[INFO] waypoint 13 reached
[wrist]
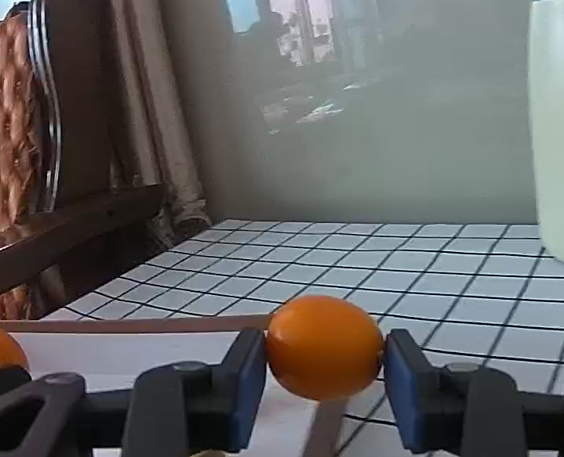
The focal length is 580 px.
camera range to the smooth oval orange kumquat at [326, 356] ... 0.136 m
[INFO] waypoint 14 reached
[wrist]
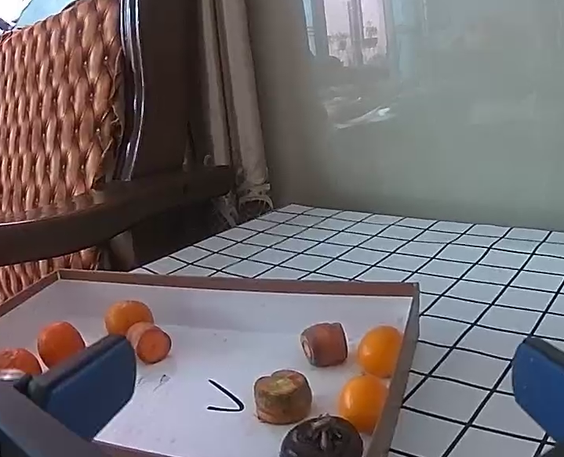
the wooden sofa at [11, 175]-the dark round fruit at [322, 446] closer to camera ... The dark round fruit
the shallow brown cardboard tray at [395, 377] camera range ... 0.314 m
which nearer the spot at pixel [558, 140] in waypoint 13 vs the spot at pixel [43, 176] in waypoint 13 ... The spot at pixel [558, 140] in waypoint 13
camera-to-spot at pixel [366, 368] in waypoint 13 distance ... 0.137 m
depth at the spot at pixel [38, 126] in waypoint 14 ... 0.924 m
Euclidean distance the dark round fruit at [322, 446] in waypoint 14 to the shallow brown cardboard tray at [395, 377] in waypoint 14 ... 0.058 m
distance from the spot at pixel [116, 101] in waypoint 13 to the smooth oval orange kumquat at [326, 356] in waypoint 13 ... 0.732 m
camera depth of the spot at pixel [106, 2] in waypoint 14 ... 0.805 m
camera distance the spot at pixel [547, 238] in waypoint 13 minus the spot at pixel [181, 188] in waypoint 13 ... -0.361 m
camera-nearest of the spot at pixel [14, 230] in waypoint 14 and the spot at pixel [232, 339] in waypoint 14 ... The spot at pixel [232, 339] in waypoint 14
